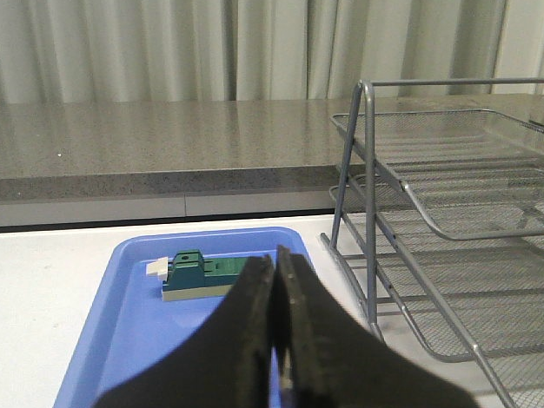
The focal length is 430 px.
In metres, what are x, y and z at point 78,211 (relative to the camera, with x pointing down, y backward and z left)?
(0.012, -0.707, 0.317)

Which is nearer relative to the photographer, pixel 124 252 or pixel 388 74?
pixel 124 252

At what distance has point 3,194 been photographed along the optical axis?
2.219 ft

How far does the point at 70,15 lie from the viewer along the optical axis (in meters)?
1.123

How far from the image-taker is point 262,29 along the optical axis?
1210 mm

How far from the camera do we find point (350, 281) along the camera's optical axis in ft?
1.793

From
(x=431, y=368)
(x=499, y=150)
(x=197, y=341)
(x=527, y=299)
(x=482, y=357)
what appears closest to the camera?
(x=197, y=341)

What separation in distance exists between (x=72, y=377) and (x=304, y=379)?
398 mm

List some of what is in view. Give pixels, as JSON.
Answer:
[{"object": "rack", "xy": [413, 213]}]

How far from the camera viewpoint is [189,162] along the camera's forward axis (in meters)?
0.737

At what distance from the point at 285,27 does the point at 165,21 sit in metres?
0.329

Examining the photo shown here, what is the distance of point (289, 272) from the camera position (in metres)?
0.105

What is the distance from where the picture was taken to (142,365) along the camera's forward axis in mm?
441

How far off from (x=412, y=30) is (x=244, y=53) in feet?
1.668

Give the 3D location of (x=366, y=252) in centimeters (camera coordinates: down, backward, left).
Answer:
(5.3, -46.9, -10.3)

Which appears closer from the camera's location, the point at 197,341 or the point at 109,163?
the point at 197,341

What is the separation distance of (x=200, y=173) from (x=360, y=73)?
81.3cm

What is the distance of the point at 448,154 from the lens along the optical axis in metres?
0.571
